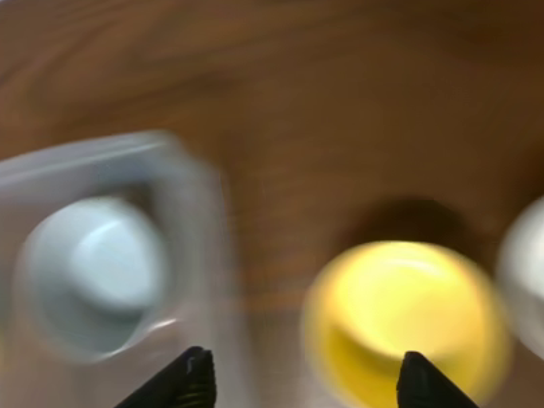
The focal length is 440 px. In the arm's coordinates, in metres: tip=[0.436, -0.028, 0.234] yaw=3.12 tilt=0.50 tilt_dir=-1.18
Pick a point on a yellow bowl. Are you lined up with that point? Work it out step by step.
Yellow bowl: at (402, 295)
Spot straight below the gripper: (370, 280)
Gap right in the picture: about 0.024 m
Gap up in the picture: about -0.010 m
Picture right, in the arm's axes = (cos(yaw), sin(yaw)) = (cos(3.12), sin(3.12)) = (-1.000, 0.022)
Picture up, in the arm's axes = (-sin(yaw), cos(yaw)) = (-0.022, -1.000)
Move = gap right * picture right + gap up * picture up = 0.024 * (-1.000, 0.022) + (-0.010) * (-0.022, -1.000) = (-0.024, 0.011) m
Goal = tip + move = (0.436, -0.028) + (-0.024, 0.011) = (0.412, -0.017) m
Distance to move = sqrt((-0.024)^2 + 0.011^2) = 0.026 m
Lined up (within 0.02 m)? 0.026 >= 0.02, so no
